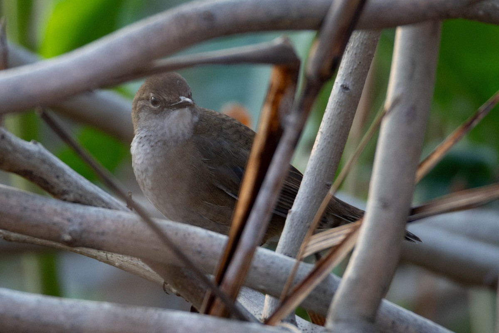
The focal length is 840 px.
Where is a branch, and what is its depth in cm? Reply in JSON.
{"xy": [328, 145], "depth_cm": 35.2}
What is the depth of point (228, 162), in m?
0.47
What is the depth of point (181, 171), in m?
0.46
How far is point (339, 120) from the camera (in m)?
0.35
